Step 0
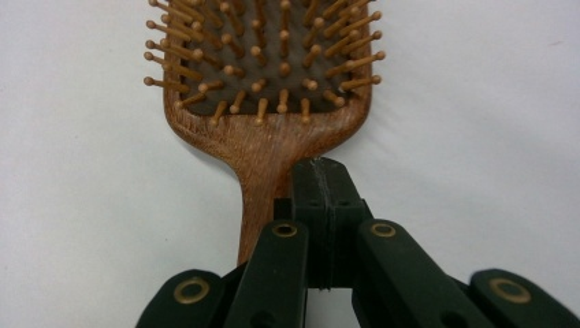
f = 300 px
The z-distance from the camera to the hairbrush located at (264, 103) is 9.4 cm.
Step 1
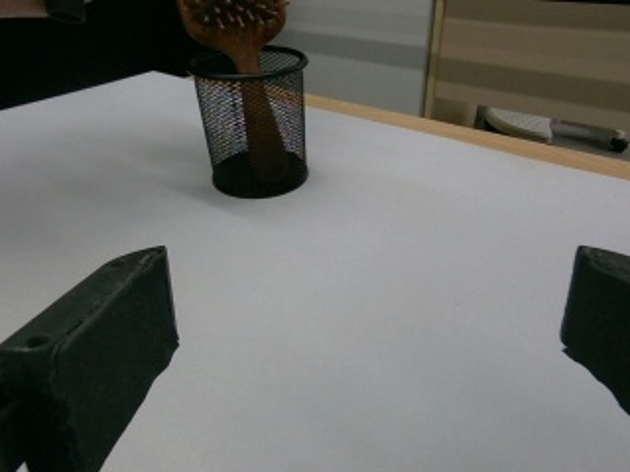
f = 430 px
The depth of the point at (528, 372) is 20.4 cm.
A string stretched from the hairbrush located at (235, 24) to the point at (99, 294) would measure 30.5 cm.
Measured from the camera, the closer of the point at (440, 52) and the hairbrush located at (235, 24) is the hairbrush located at (235, 24).
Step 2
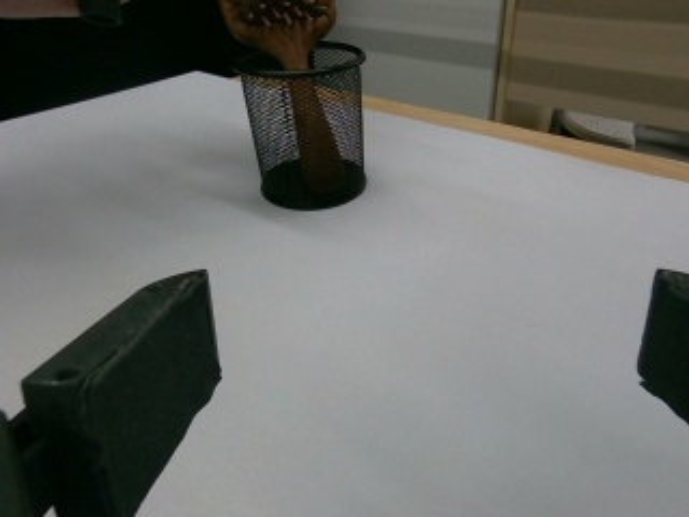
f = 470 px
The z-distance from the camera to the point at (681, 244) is 28.5 cm.
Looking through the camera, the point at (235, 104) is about 56.2 cm away.
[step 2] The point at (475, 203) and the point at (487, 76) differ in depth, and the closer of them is the point at (475, 203).
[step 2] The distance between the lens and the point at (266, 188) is 35.8 cm.
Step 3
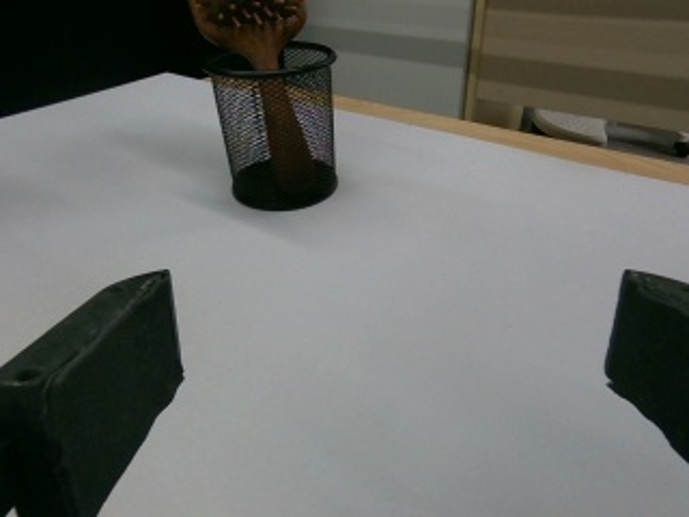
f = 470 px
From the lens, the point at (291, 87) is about 29.4 cm away.
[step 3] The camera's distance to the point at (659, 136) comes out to 184.2 cm.
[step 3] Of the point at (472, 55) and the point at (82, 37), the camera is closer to the point at (82, 37).
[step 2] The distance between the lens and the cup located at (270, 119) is 31.3 cm.
